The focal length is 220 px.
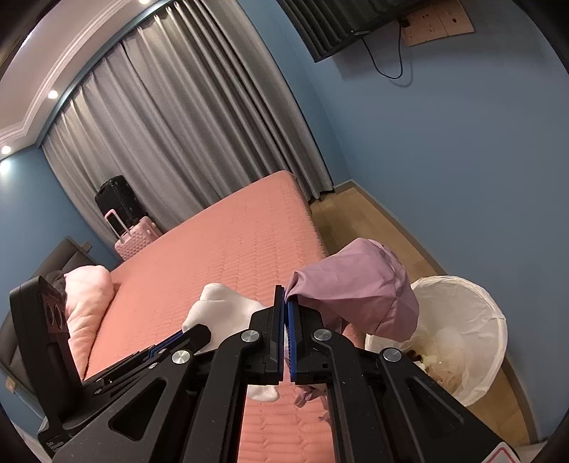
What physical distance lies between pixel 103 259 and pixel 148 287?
1704 mm

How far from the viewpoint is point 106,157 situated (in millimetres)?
1445

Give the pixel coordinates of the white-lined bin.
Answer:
(473, 320)

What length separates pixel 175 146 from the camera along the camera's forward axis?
4.868 ft

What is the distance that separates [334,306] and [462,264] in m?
0.836

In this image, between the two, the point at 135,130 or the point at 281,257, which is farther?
the point at 135,130

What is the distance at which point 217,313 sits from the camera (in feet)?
0.618

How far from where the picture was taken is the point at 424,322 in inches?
15.64

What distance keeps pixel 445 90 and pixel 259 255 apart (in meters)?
0.724

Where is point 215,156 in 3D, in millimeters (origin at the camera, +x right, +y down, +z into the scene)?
(-549, -652, 1597)

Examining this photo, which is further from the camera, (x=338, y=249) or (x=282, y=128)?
(x=282, y=128)

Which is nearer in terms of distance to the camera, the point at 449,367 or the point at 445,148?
the point at 449,367

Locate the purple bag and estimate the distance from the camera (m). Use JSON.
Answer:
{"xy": [362, 285], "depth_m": 0.112}

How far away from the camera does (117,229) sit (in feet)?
5.158

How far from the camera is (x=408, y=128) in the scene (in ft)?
2.056

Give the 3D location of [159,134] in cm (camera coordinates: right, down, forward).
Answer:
(-101.2, -84.5, 142.6)

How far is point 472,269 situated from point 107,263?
9.841 ft

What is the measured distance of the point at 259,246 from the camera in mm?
712

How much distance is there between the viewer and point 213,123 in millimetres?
1424
